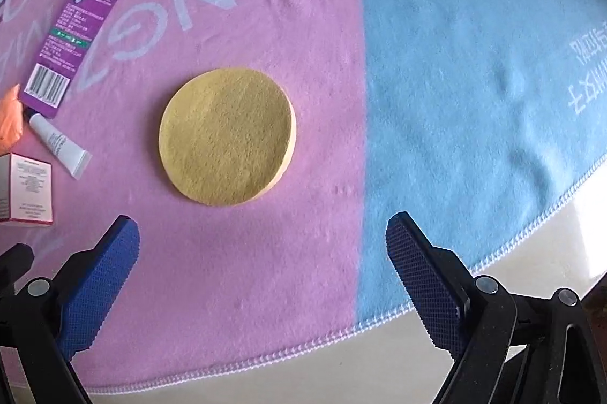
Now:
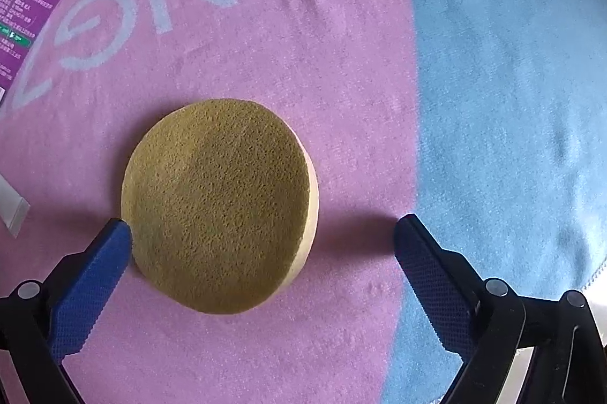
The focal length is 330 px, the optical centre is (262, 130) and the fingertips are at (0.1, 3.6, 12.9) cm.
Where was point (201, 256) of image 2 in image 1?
[222, 164]
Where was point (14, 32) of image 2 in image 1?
[74, 38]
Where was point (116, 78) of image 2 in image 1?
[155, 62]
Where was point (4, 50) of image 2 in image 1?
[68, 51]
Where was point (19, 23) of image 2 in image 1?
[78, 31]
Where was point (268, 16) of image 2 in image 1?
[257, 11]
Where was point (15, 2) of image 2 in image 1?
[74, 17]
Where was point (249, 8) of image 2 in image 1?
[244, 7]
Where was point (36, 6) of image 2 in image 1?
[90, 19]
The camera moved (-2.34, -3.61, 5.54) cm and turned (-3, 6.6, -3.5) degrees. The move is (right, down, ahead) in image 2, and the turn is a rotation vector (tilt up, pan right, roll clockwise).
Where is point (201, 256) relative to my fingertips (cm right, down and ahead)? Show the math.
Match in image 1: (222, 164)
Lens distortion: small
Corrected for the turn = (222, 164) rotated by (3, -6.6, 3.5) degrees = (181, 143)
Disparity in y = 143 − 256 = -113 px
Pixels from centre = 143 − 130 = 13 px
Depth = (focal length × move down − pixels from centre × move ahead) / disparity = (330 × (-3.61) − 13 × 5.54) / (-113) = (-1191.3 − 72.02) / (-113) = -1263.32 / (-113) = 11.2 cm
Right of the camera ≈ -2.2 cm
Down from the camera ≈ 4.6 cm
Offset = (right, down, depth) − fingertips = (-2.2, 4.6, 11.2) − (0.1, 3.6, 12.9) = (-2.3, 1.0, -1.7) cm
Would closing now pinch that exact spot? maybe
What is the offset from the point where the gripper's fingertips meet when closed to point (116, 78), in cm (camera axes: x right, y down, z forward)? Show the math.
Match in image 1: (155, 62)
Lens distortion: noticeable, but triangulation still works here
Corrected for the turn = (155, 62) rotated by (3, -6.6, 3.5) degrees = (115, 32)
Disparity in y = 32 − 78 = -46 px
Pixels from centre = 32 − 130 = -98 px
Depth = (focal length × move down − pixels from centre × move ahead) / disparity = (330 × (-3.61) − (-98) × 5.54) / (-46) = (-1191.3 − (-542.92)) / (-46) = -648.38 / (-46) = 14.1 cm
Right of the camera ≈ -6.8 cm
Down from the camera ≈ -2.4 cm
Offset = (right, down, depth) − fingertips = (-6.8, -2.4, 14.1) − (0.1, 3.6, 12.9) = (-6.9, -6.0, 1.2) cm
Would closing now pinch that exact spot? no
